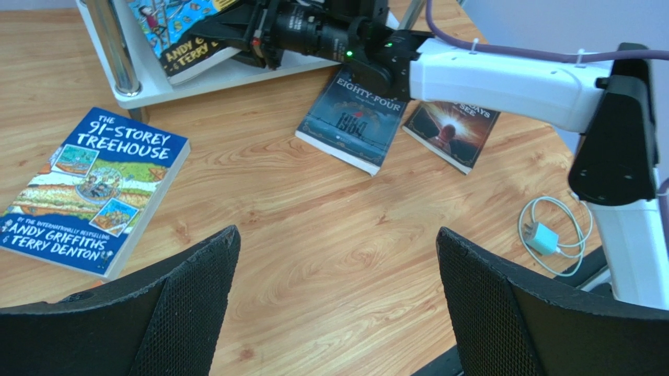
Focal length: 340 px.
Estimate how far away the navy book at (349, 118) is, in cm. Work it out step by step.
Physical size: about 14.5 cm
Edge pixels: (317, 99), (390, 143)
Size in pixels = sqrt((390 - 317)^2 + (143 - 99)^2) = 85 px
Distance from the camera = focal length * physical size / size in pixels = 340 * 14.5 / 85 = 58.0 cm
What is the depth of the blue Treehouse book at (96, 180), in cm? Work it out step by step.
Physical size: about 19.8 cm
Edge pixels: (49, 262), (132, 119)
Size in pixels = sqrt((132 - 49)^2 + (262 - 119)^2) = 165 px
Distance from the camera = focal length * physical size / size in pixels = 340 * 19.8 / 165 = 40.8 cm
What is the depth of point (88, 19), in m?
0.427
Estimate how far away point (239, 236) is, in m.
0.150
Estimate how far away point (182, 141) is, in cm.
45.6
